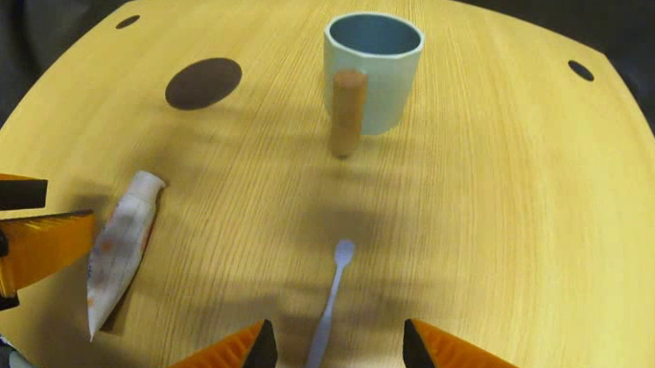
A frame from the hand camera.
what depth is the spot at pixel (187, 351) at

17.0 centimeters

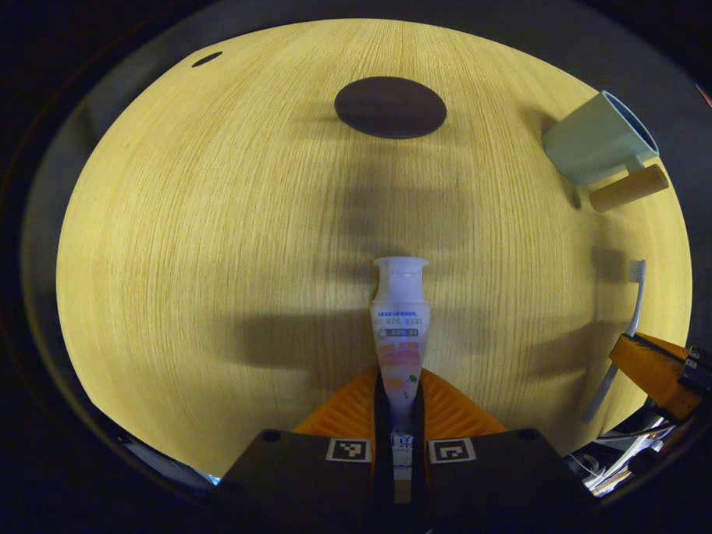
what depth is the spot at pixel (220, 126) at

14.3 centimeters

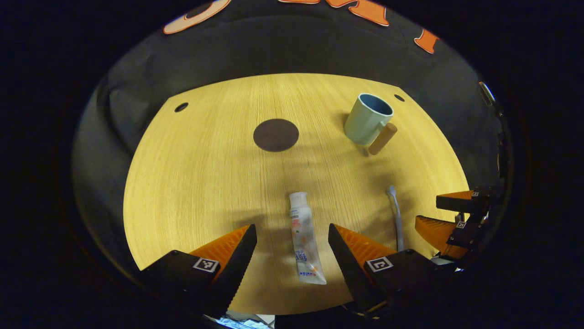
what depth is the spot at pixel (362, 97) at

22.3 centimeters

